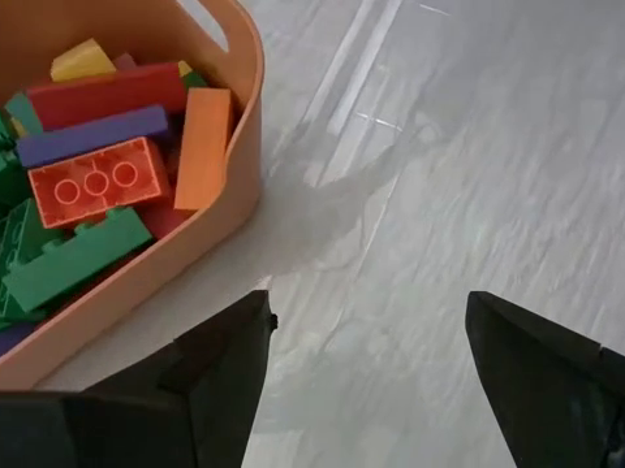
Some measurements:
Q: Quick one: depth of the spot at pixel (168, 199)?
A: It's roughly 22.6 cm from the lens.
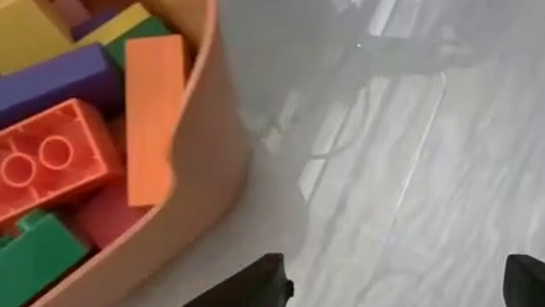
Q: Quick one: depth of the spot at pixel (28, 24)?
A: It's roughly 21.5 cm from the lens.
